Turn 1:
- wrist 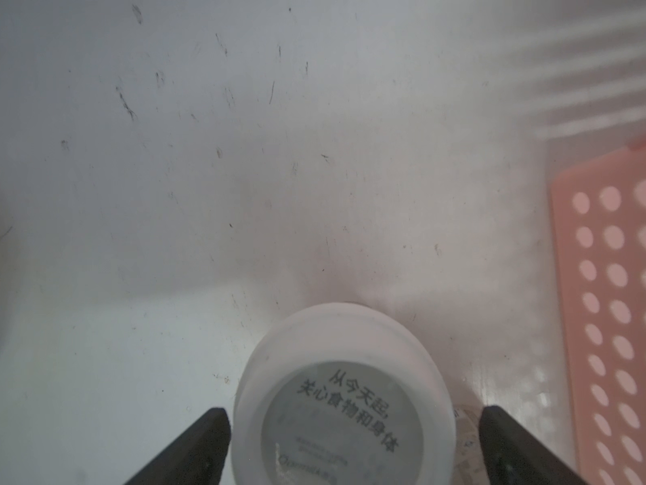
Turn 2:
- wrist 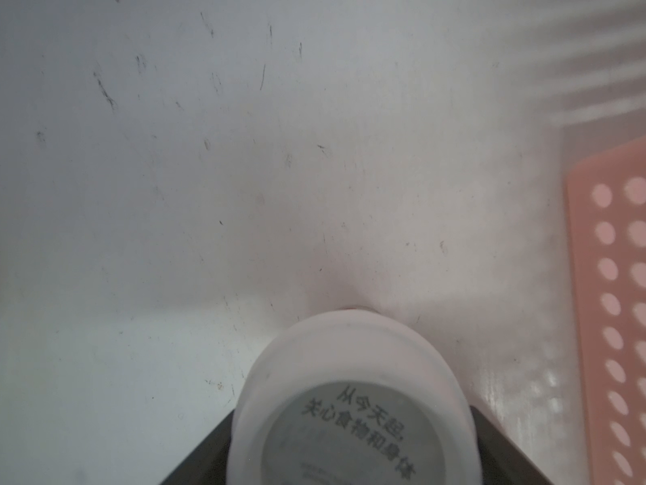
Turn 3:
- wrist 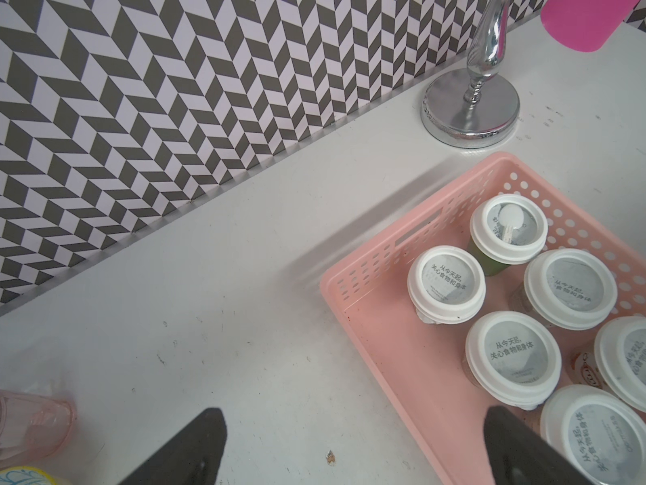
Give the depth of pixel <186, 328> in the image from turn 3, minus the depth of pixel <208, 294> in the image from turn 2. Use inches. 8.1
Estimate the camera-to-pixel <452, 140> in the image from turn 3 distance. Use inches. 16.5
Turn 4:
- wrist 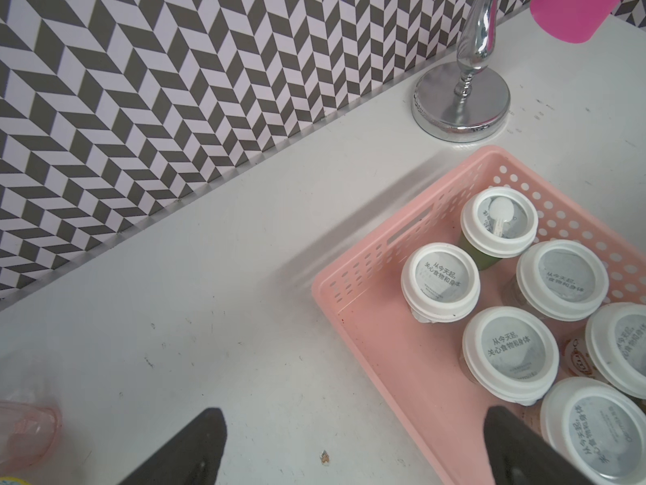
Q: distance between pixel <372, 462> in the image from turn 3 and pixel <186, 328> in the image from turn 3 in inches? 10.3
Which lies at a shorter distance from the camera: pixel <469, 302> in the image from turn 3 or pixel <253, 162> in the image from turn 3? pixel <469, 302> in the image from turn 3
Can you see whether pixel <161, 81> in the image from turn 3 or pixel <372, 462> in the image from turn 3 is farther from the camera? pixel <161, 81> in the image from turn 3
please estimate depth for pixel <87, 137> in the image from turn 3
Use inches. 13.2
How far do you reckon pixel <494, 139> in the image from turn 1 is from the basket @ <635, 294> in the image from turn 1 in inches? 3.4
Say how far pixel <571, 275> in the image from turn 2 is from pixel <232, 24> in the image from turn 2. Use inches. 7.9
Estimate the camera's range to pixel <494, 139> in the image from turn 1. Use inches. 5.6
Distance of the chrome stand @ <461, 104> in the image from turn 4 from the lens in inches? 16.5
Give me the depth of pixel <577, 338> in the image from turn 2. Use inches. 5.2
